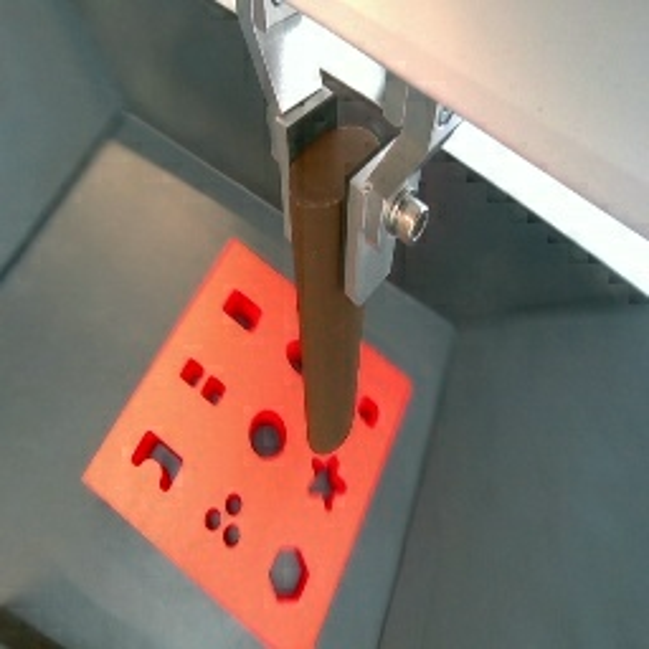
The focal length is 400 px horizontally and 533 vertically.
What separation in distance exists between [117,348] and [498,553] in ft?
1.360

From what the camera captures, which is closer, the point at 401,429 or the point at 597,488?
the point at 597,488

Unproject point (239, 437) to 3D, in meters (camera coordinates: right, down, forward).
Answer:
(-0.074, 0.081, 0.377)

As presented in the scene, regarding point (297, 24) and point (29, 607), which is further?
point (29, 607)

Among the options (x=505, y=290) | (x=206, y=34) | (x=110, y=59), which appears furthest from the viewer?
(x=110, y=59)

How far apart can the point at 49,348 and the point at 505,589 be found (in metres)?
0.483

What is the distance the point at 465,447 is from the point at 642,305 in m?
0.204

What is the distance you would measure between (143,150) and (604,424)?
0.563 m

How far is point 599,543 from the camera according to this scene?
32.2 cm

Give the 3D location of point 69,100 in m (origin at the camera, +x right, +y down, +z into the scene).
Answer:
(-0.298, -0.203, 0.471)

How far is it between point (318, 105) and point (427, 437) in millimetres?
385

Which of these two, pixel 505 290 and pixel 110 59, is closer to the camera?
pixel 505 290

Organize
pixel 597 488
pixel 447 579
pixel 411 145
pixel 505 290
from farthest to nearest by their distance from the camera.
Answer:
pixel 505 290
pixel 447 579
pixel 597 488
pixel 411 145

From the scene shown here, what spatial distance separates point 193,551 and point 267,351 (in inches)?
6.06

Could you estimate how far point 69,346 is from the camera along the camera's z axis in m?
0.422

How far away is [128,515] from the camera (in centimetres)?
34.1

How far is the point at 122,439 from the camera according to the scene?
0.358 meters

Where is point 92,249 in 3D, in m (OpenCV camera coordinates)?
(-0.262, -0.065, 0.458)

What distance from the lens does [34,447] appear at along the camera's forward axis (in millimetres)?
389

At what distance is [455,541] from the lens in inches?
15.32

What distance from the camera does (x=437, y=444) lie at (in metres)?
0.451

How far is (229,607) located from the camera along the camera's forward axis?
33.4cm

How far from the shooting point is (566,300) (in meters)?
0.429
